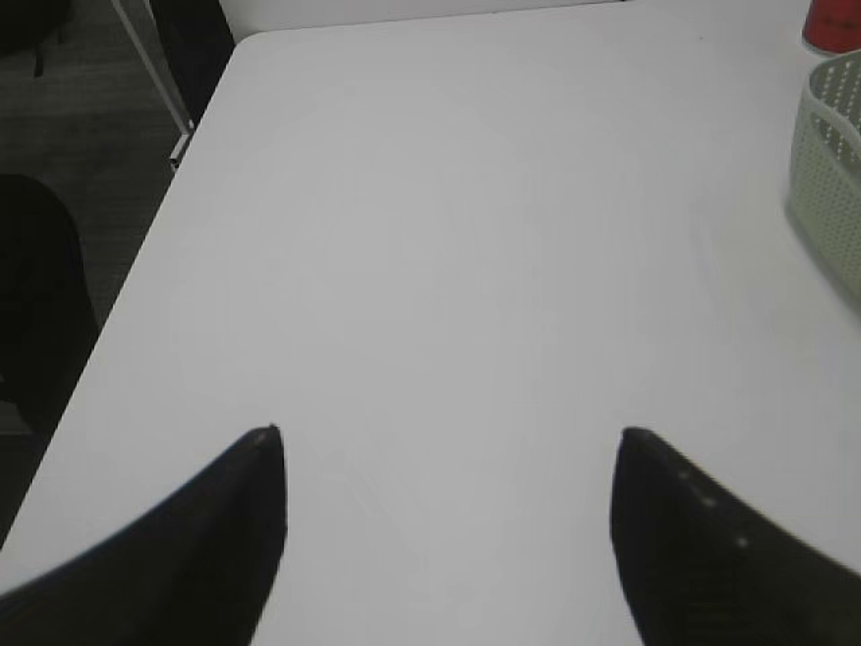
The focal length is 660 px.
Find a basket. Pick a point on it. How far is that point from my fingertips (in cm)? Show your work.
Where the fingertips would meet: at (443, 475), depth ≈ 12.0 cm
Basket: at (829, 209), depth ≈ 36.7 cm
Forward = object depth - fingertip depth = 36.7 - 12.0 = 24.7 cm
Right of the fingertips ≈ 21.6 cm
Down from the fingertips ≈ -8.2 cm
Straight-line distance = sqrt(forward^2 + right^2 + down^2) = sqrt(24.7^2 + 21.6^2 + (-8.2)^2) = 33.8 cm
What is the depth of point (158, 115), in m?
1.799
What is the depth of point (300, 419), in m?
0.377
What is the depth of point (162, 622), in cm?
7.1
